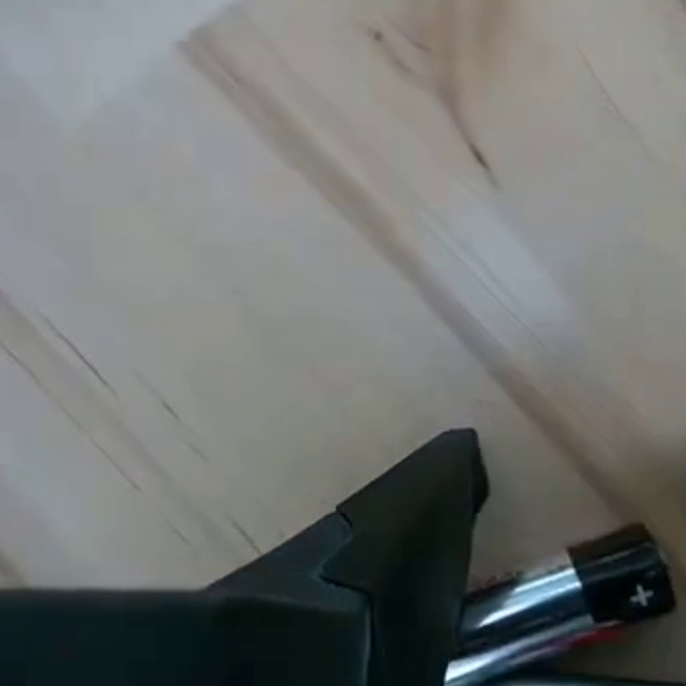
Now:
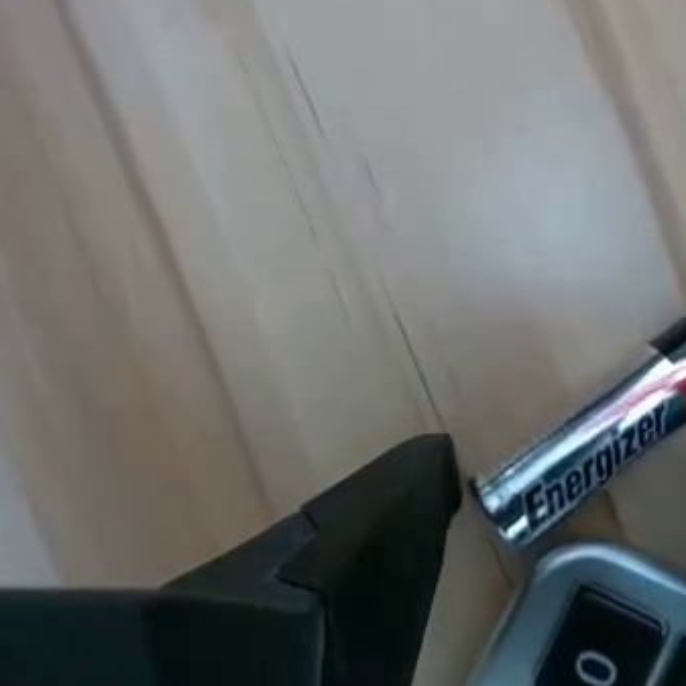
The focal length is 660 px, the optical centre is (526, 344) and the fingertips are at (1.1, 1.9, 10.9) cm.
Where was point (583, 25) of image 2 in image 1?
[325, 178]
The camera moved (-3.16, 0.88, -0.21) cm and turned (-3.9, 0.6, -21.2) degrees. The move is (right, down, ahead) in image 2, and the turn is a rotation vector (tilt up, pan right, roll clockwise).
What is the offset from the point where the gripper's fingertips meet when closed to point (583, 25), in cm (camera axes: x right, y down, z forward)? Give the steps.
In image 1: (325, 178)
Lens distortion: small
Without the rotation = (325, 178) rotated by (3.9, -0.6, 21.2) degrees = (397, 65)
Shift in x = 397 - 583 = -186 px
Pixels from centre = 397 - 526 = -129 px
Depth = (focal length * move right - pixels from centre * move ahead) / shift = (660 * (-3.16) - (-129) * (-0.21)) / (-186) = (-2085.6 - 27.09) / (-186) = -2112.69 / (-186) = 11.4 cm
Right of the camera = (x - centre x) * depth / focal length = (583 - 526) * 11.4 / 660 = 1.0 cm
Down from the camera = (y - centre y) * depth / focal length = (25 - 344) * 11.4 / 660 = -5.5 cm
Offset = (right, down, depth) - fingertips = (1.0, -5.5, 11.4) - (1.1, 1.9, 10.9) = (-0.1, -7.4, 0.5) cm
Would closing now pinch that exact spot? no
